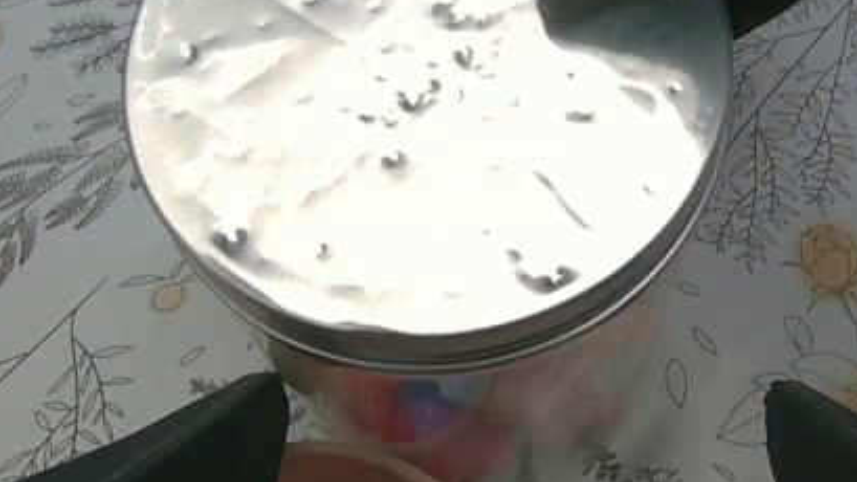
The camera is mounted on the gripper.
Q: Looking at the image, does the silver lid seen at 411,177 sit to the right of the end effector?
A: no
